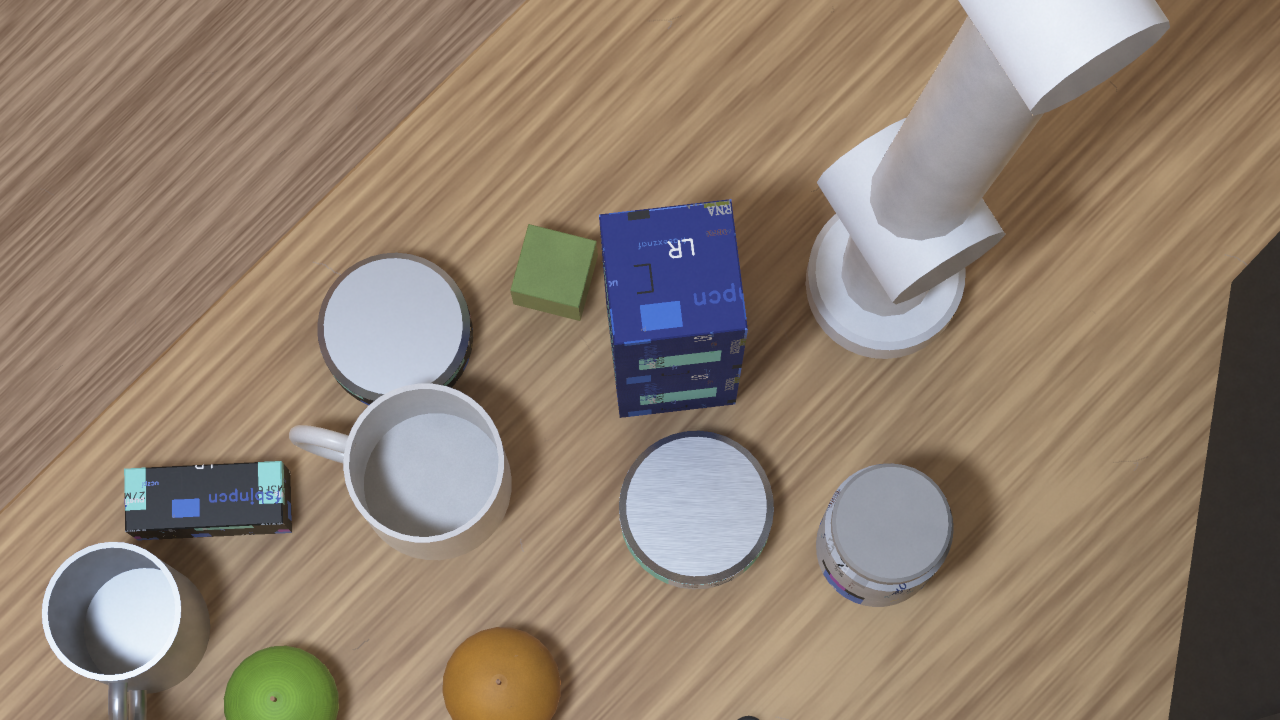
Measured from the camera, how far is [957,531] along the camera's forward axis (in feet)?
5.395

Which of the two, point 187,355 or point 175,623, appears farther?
point 187,355

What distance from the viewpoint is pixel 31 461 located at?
241.4 centimetres

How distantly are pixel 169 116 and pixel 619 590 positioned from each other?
0.969 m

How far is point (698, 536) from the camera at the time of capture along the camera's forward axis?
161.0 cm

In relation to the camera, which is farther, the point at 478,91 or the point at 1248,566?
the point at 478,91

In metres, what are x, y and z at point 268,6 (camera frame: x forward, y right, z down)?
(2.482, -0.313, -0.298)

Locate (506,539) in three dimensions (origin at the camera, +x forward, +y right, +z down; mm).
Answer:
(1645, -75, 100)

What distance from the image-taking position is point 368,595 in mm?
1640

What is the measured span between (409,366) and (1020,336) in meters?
0.345

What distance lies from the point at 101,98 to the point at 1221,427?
46.32 inches

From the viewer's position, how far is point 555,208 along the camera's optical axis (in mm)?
1679

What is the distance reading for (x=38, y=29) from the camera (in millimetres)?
2479

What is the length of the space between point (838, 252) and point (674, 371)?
157 mm

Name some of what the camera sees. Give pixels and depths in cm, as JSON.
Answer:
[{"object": "mug", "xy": [421, 469], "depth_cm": 164.8}, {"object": "block", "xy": [554, 272], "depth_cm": 163.2}]

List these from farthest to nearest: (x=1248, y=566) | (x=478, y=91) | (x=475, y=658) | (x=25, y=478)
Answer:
1. (x=25, y=478)
2. (x=478, y=91)
3. (x=475, y=658)
4. (x=1248, y=566)

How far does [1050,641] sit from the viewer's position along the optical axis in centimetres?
163.3

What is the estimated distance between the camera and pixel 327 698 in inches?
62.45
